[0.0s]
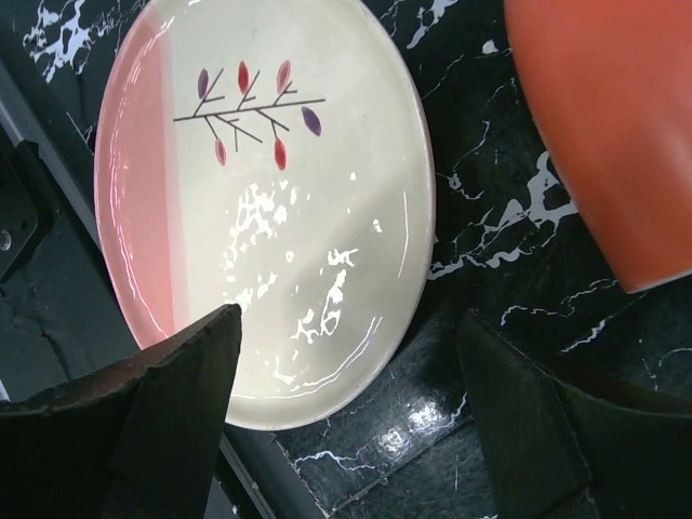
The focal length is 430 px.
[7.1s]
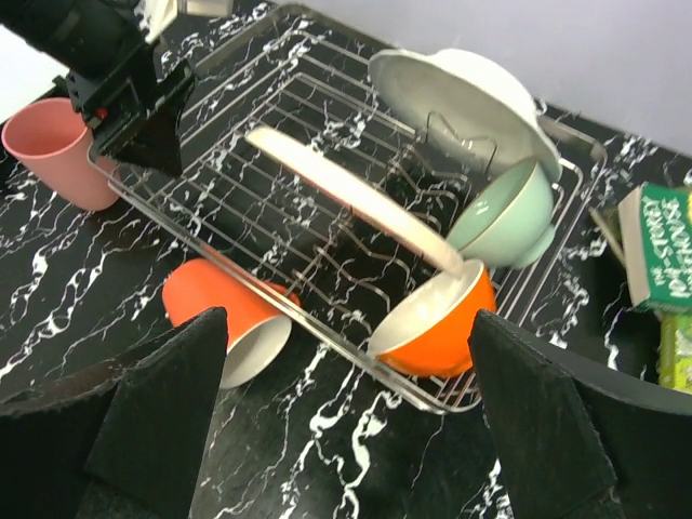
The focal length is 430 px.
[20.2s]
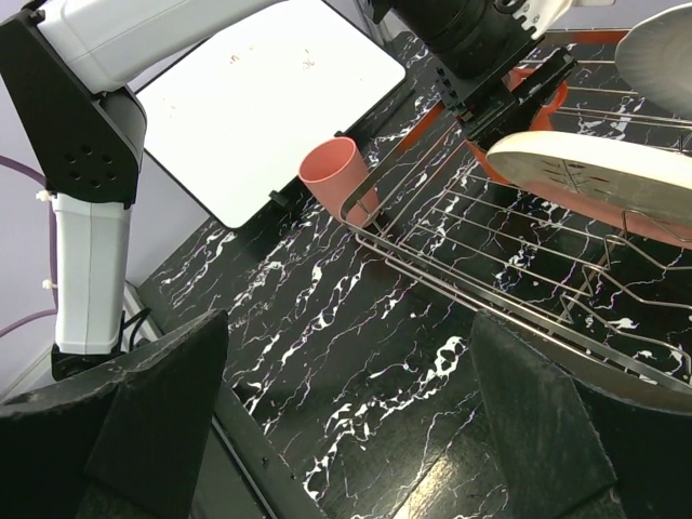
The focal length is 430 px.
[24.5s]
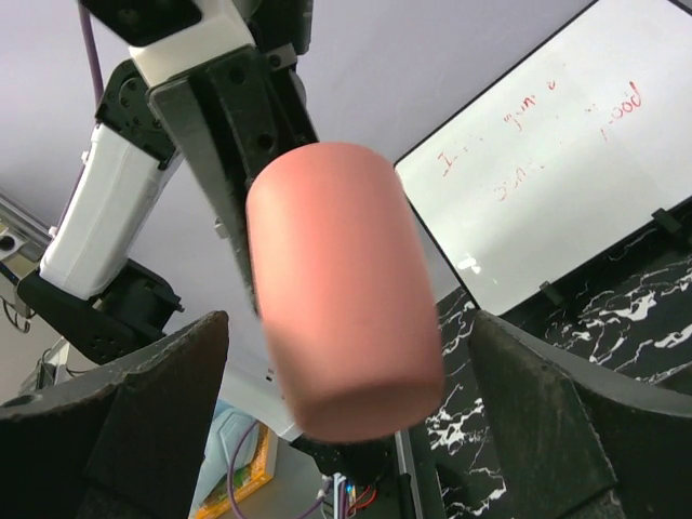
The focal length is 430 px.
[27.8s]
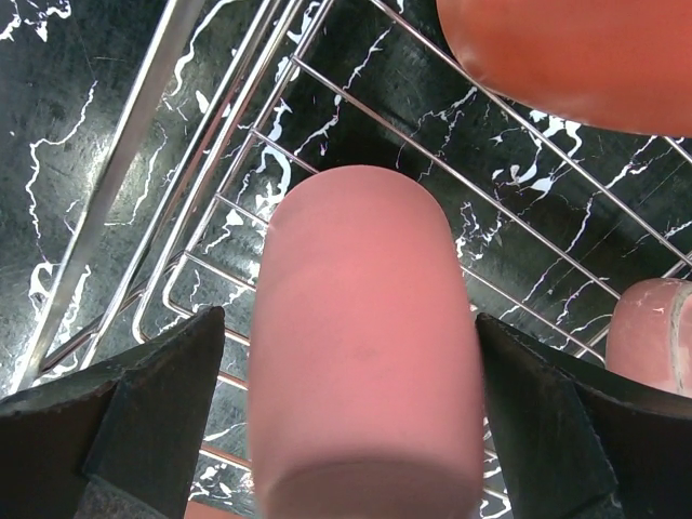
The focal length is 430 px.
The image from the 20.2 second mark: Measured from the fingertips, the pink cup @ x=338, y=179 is 0.361m away.
